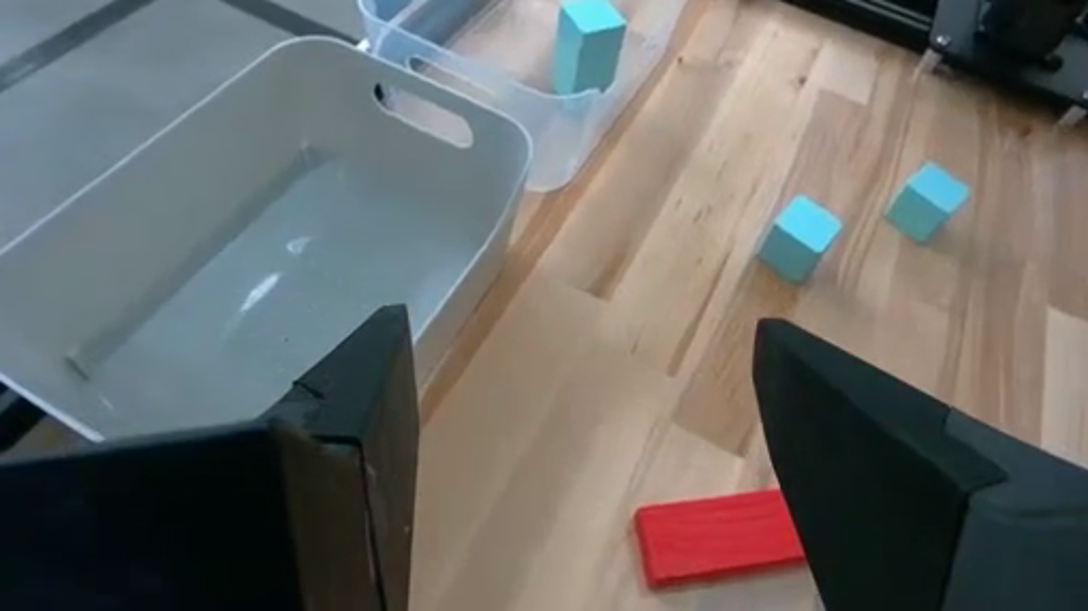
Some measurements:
Which sits further from the lens, the blue block seen at x=804, y=227 or the red block seen at x=719, y=537? the blue block
Tell me how wide the blue block seen at x=804, y=227 is. Give it in inches. Roughly is fine. approximately 1 in
